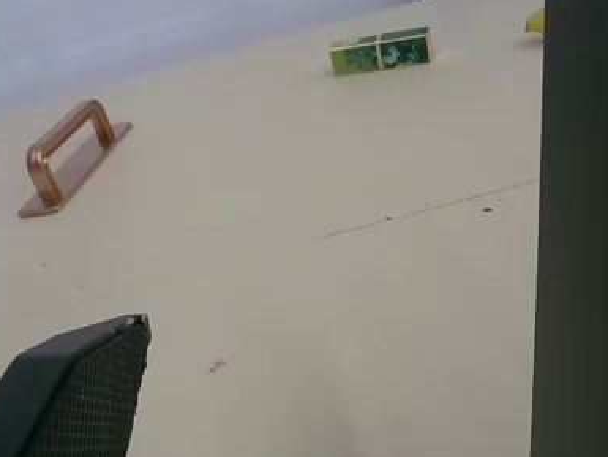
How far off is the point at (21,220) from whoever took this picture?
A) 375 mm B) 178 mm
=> A
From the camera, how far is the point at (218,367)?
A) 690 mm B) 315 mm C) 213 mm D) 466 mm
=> C
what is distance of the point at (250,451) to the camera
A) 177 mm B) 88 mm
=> A
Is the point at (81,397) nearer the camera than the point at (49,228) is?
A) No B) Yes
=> B
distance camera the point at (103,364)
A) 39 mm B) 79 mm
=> B
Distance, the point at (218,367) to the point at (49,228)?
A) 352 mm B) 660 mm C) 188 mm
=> C
